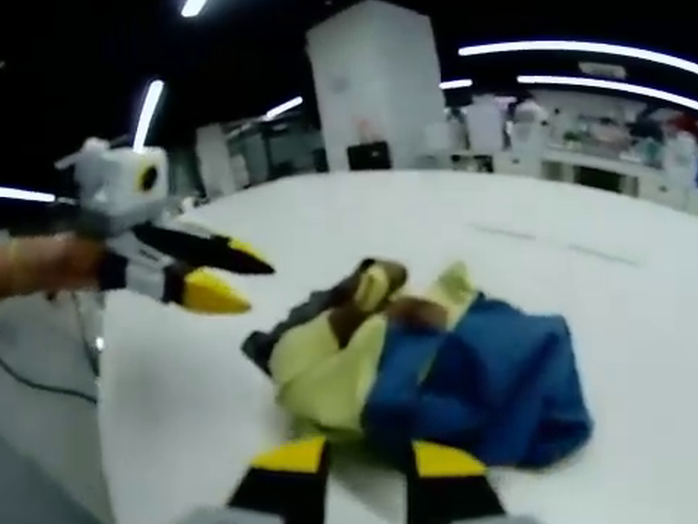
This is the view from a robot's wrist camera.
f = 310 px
is point <473, 189> further away than 400 millimetres from cam
=> Yep.
is point <513, 424> further away than 90 millimetres from cam
=> Yep.
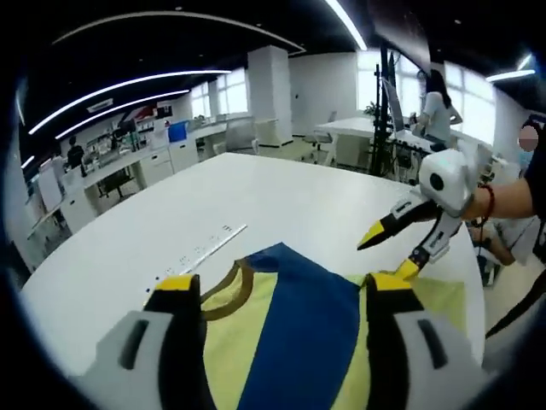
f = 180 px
is point <389, 83> further away than 400 millimetres from cam
=> Yep.
is point <293, 137> further away than 3000 millimetres from cam
=> Yep.
